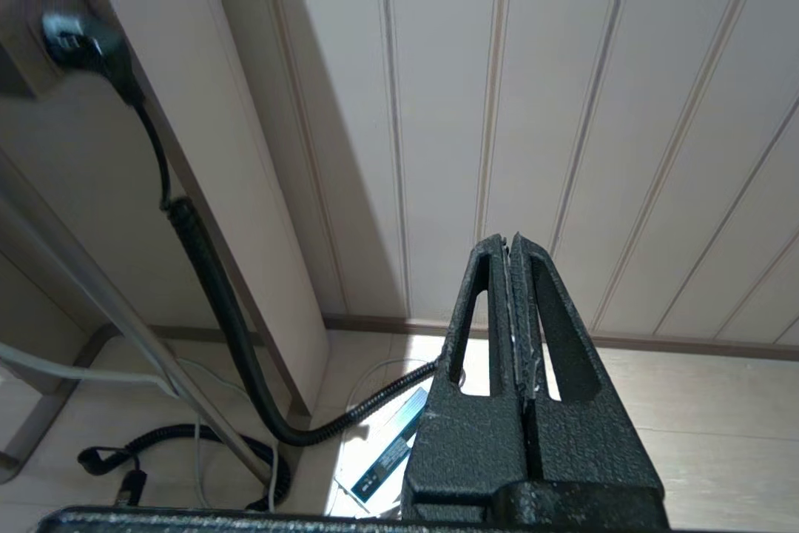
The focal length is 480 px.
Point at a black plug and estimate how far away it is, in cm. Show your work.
Pixel: (86, 47)
Edge pixels: (86, 69), (110, 27)
Apparent size = sqrt((110 - 86)^2 + (69 - 27)^2) = 48 px
Physical size ≈ 3.5 cm
Depth = focal length * physical size / apparent size = 480 * 3.5 / 48 = 35.0 cm
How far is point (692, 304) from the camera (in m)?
0.958
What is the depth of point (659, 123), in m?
0.680
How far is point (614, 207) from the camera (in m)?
0.794
